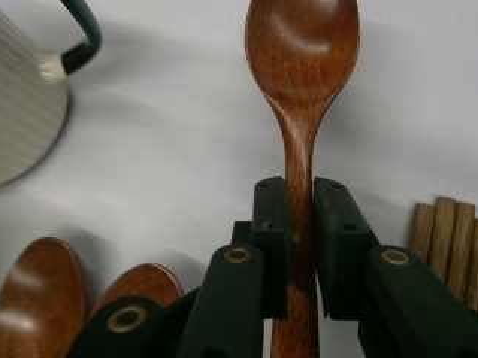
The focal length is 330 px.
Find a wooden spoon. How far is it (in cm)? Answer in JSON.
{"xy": [150, 282], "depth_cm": 11.5}
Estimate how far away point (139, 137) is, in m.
0.162
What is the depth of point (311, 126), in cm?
9.7
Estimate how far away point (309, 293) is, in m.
0.085
